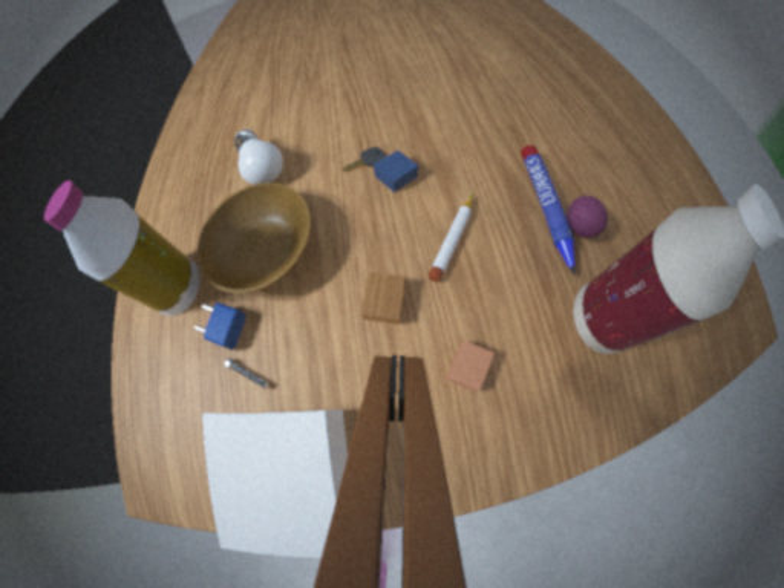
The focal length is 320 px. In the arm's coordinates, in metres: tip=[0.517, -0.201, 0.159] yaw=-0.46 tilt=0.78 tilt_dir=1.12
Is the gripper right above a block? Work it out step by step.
Block: pixel (469, 366)
Where the gripper would land if lowered straight down: (399, 386)
Gap right in the picture: about 0.049 m
Gap up in the picture: about 0.013 m
Picture right, in the arm's axes = (cos(yaw), sin(yaw)) = (cos(-0.46), sin(-0.46)) = (0.896, -0.444)
Picture up, in the arm's axes = (-sin(yaw), cos(yaw)) = (0.444, 0.896)
Move = gap right * picture right + gap up * picture up = 0.049 * (0.896, -0.444) + 0.013 * (0.444, 0.896) = (0.050, -0.010) m
Goal = tip + move = (0.517, -0.201) + (0.050, -0.010) = (0.567, -0.211) m
Length of the move = sqrt(0.050^2 + (-0.010)^2) = 0.051 m
Lined up (within 0.02 m)? 0.051 >= 0.02, so no
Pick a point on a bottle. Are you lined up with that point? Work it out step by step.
Bottle: pixel (677, 273)
Where the gripper would land if lowered straight down: (399, 386)
Gap right in the picture: about 0.149 m
Gap up in the picture: about 0.042 m
Picture right, in the arm's axes = (cos(yaw), sin(yaw)) = (cos(-0.46), sin(-0.46)) = (0.896, -0.444)
Picture up, in the arm's axes = (-sin(yaw), cos(yaw)) = (0.444, 0.896)
Move = gap right * picture right + gap up * picture up = 0.149 * (0.896, -0.444) + 0.042 * (0.444, 0.896) = (0.152, -0.029) m
Goal = tip + move = (0.517, -0.201) + (0.152, -0.029) = (0.669, -0.230) m
Length of the move = sqrt(0.152^2 + (-0.029)^2) = 0.155 m
Lined up (within 0.02 m)? 0.155 >= 0.02, so no
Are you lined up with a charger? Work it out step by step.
Charger: pixel (224, 325)
Where the gripper would land if lowered straight down: (399, 386)
Gap right in the picture: about -0.136 m
Gap up in the picture: about 0.035 m
Picture right, in the arm's axes = (cos(yaw), sin(yaw)) = (cos(-0.46), sin(-0.46)) = (0.896, -0.444)
Picture up, in the arm's axes = (-sin(yaw), cos(yaw)) = (0.444, 0.896)
Move = gap right * picture right + gap up * picture up = -0.136 * (0.896, -0.444) + 0.035 * (0.444, 0.896) = (-0.106, 0.092) m
Goal = tip + move = (0.517, -0.201) + (-0.106, 0.092) = (0.411, -0.109) m
Length of the move = sqrt((-0.106)^2 + 0.092^2) = 0.140 m
Lined up (within 0.02 m)? 0.140 >= 0.02, so no
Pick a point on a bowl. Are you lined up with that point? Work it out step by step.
Bowl: pixel (253, 238)
Where the gripper would land if lowered straight down: (399, 386)
Gap right in the picture: about -0.135 m
Gap up in the picture: about 0.121 m
Picture right, in the arm's axes = (cos(yaw), sin(yaw)) = (cos(-0.46), sin(-0.46)) = (0.896, -0.444)
Picture up, in the arm's axes = (-sin(yaw), cos(yaw)) = (0.444, 0.896)
Move = gap right * picture right + gap up * picture up = -0.135 * (0.896, -0.444) + 0.121 * (0.444, 0.896) = (-0.067, 0.168) m
Goal = tip + move = (0.517, -0.201) + (-0.067, 0.168) = (0.450, -0.033) m
Length of the move = sqrt((-0.067)^2 + 0.168^2) = 0.181 m
Lined up (within 0.02 m)? 0.181 >= 0.02, so no
